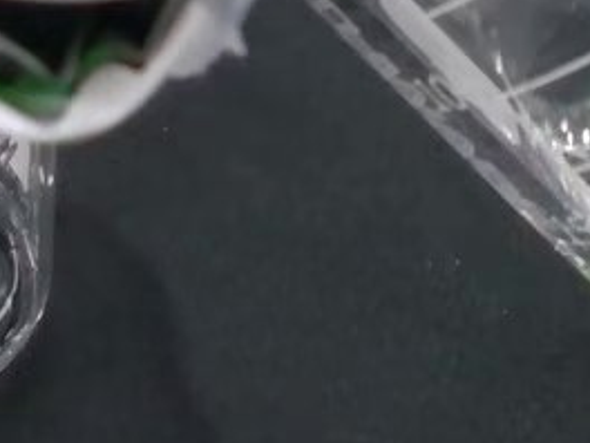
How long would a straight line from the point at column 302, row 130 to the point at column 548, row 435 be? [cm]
9.0 cm
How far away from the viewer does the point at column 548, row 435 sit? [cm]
29.0 cm
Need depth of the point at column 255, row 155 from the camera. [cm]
31.5 cm
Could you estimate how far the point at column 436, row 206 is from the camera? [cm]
31.6 cm
